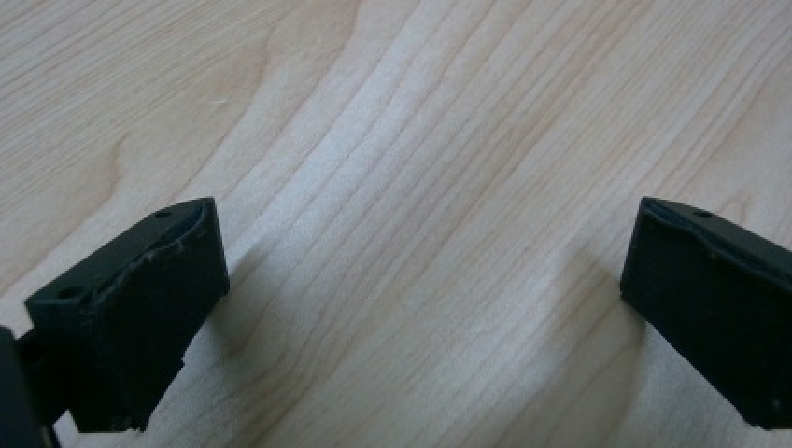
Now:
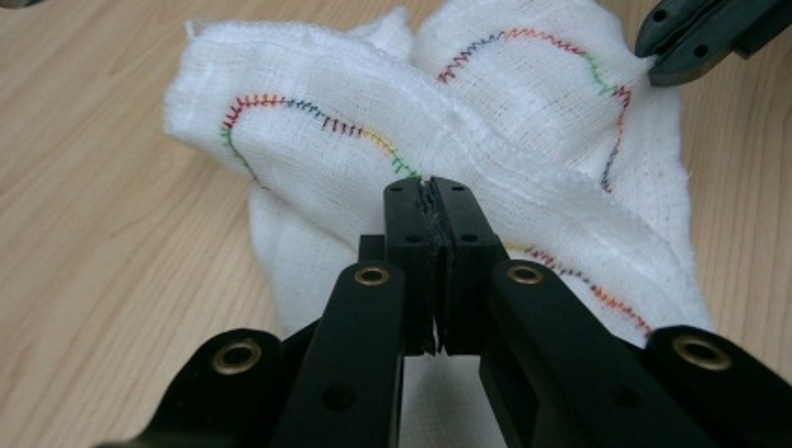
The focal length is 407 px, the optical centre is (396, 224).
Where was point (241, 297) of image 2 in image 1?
out of view
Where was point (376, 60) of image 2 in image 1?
out of view
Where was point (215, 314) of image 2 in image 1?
out of view
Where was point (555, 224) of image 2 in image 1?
out of view
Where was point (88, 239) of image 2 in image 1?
out of view
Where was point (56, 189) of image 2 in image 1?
out of view
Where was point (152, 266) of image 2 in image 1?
out of view
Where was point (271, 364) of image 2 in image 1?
on the gripper
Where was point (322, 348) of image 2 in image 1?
on the gripper
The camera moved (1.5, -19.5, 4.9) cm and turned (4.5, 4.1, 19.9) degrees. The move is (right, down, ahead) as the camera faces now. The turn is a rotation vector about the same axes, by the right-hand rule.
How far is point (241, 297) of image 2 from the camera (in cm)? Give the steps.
Match in image 1: out of view, so can't triangulate
Depth by eye ≈ 14.3 cm
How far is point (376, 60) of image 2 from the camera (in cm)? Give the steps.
Match in image 1: out of view, so can't triangulate
Depth by eye ≈ 10.8 cm
